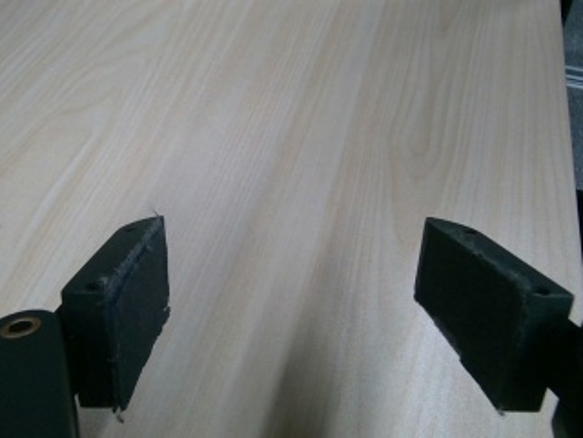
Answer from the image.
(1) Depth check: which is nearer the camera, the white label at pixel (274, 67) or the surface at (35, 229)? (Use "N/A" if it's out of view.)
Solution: N/A
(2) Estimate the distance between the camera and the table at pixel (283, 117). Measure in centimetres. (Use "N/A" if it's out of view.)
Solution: 20.6
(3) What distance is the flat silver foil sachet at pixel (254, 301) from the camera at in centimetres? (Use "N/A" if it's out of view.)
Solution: N/A
